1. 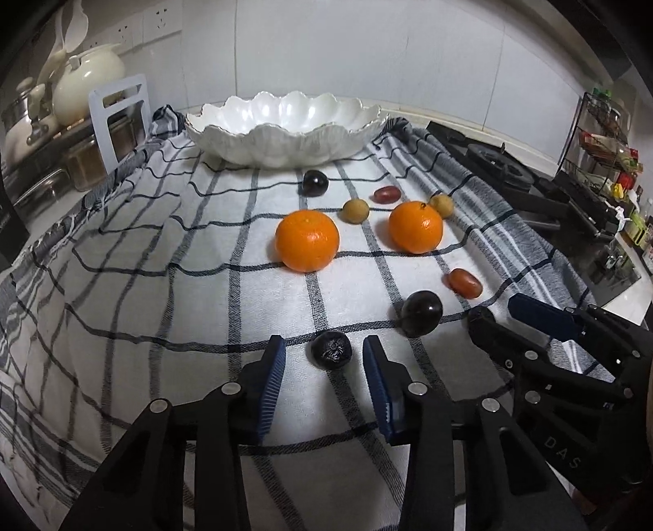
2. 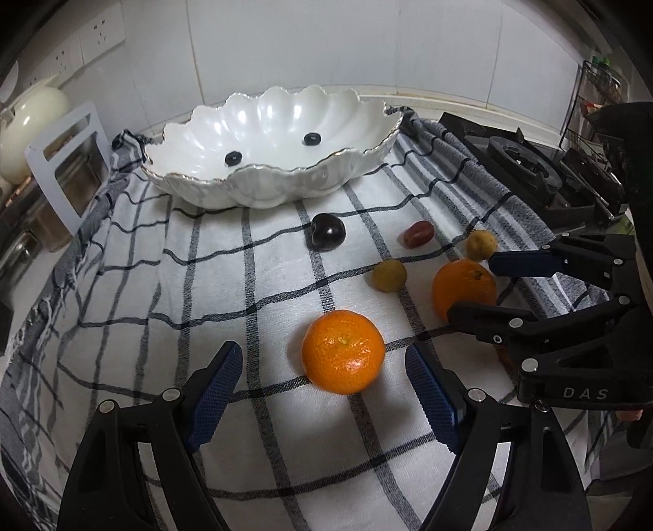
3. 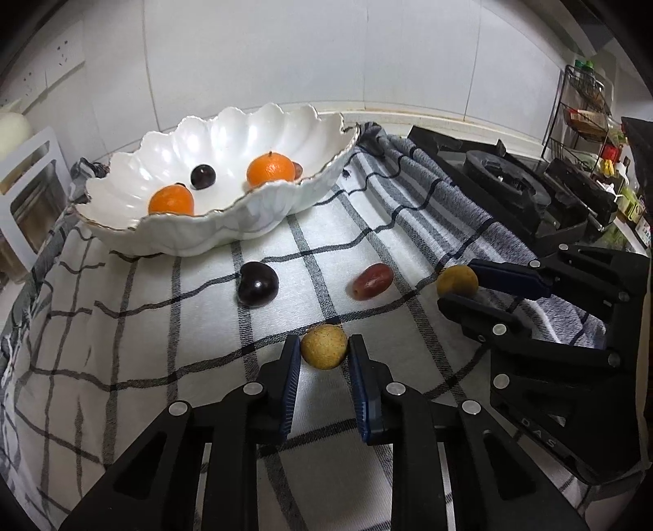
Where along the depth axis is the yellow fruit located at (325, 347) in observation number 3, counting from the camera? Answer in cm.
about 11.0 centimetres
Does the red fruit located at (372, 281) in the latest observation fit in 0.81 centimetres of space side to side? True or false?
false
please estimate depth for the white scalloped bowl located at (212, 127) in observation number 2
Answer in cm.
about 28.0 centimetres
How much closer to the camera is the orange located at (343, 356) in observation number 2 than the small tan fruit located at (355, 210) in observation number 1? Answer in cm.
9.5 centimetres
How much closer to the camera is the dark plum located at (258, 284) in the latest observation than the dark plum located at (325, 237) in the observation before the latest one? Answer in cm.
3.5 centimetres
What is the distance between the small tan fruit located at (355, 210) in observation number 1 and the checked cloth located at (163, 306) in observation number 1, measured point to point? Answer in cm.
about 17.0 centimetres
